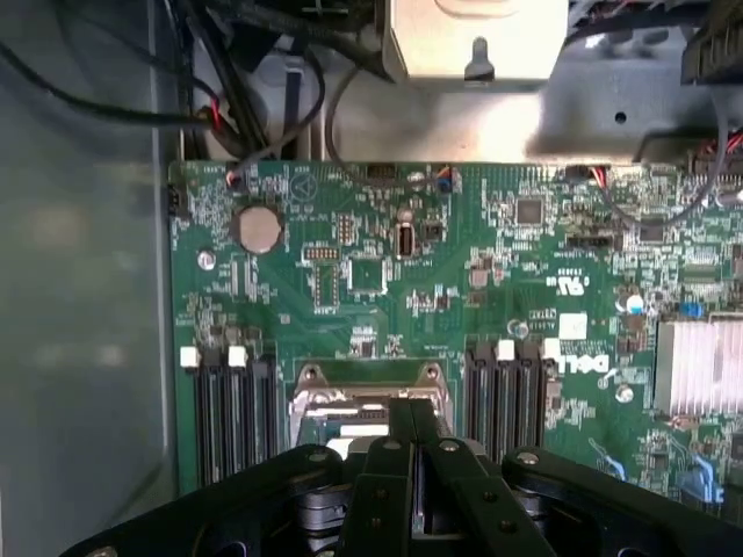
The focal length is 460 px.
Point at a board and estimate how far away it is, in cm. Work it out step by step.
Location: (519, 255)
Opposite edges: (174, 326), (656, 332)
Apparent size = √((656 − 174)² + (332 − 326)²) = 482 px
Real size ≈ 22.4 cm
Distance = focal length × real size ÷ apparent size = 460 × 22.4 ÷ 482 = 21.4 cm
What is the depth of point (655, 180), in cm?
20.7
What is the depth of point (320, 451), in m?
0.105
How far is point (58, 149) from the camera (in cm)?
13.2
